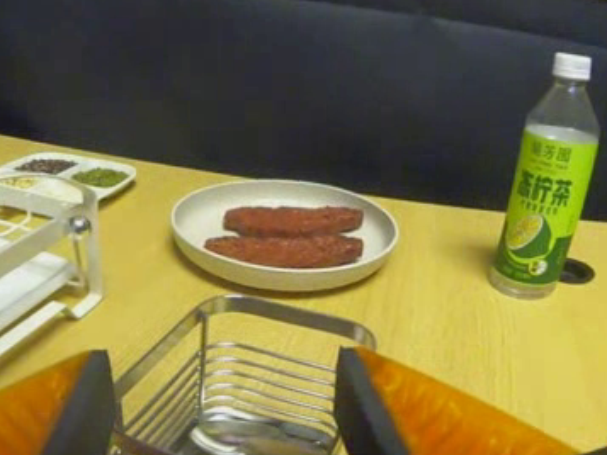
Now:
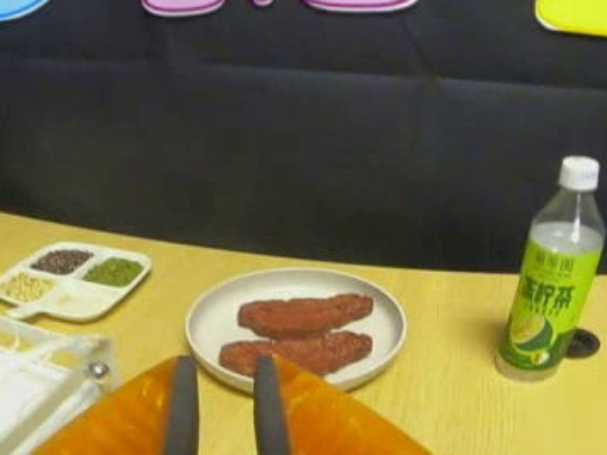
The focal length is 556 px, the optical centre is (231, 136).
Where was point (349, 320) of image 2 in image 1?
[338, 228]
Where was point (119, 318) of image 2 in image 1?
[102, 211]
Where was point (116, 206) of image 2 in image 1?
[106, 126]
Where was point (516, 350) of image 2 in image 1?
[511, 259]
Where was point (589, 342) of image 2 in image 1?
[583, 272]
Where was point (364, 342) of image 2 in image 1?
[355, 244]
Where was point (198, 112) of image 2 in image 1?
[196, 37]
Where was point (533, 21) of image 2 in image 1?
out of view
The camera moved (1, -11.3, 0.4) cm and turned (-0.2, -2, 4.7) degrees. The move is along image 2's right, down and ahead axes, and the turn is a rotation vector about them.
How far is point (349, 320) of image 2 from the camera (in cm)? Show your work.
Match in image 1: (338, 228)
Lens distortion: too large to triangulate
Depth ≈ 48.6 cm
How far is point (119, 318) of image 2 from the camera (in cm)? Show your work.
Match in image 1: (102, 211)
Lens distortion: too large to triangulate
Depth ≈ 52.3 cm
